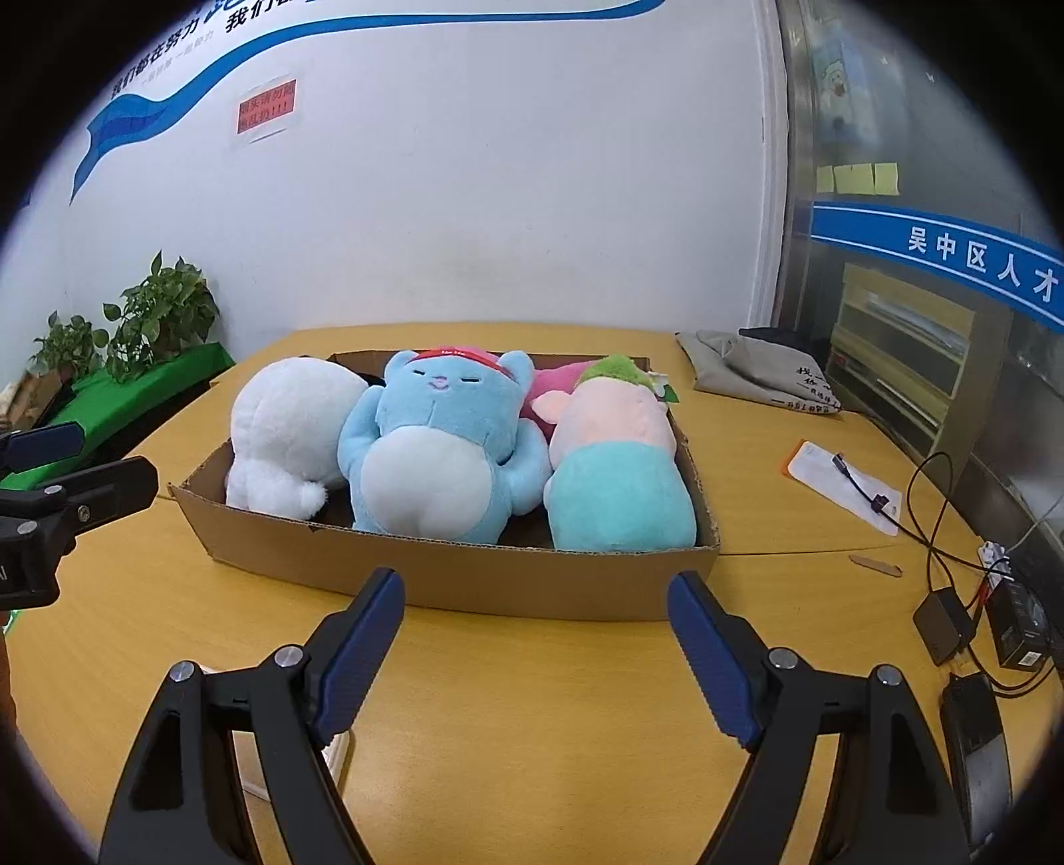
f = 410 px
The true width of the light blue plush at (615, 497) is 9cm.
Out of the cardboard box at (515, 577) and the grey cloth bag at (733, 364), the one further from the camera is the grey cloth bag.
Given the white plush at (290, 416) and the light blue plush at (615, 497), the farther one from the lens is the white plush.
